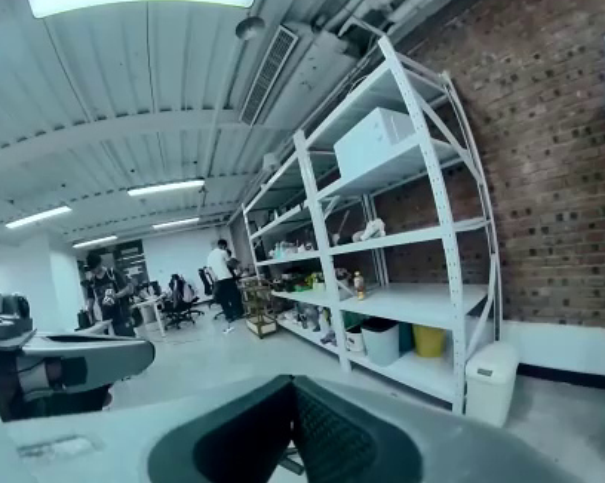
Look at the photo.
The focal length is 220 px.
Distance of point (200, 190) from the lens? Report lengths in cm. About 386.3 cm.
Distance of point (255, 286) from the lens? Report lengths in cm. About 319.2 cm.
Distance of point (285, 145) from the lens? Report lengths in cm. About 302.3 cm.
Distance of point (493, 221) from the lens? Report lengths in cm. About 110.9 cm.
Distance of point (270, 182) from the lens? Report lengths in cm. About 241.7 cm.
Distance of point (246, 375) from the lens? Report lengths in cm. About 186.6 cm.
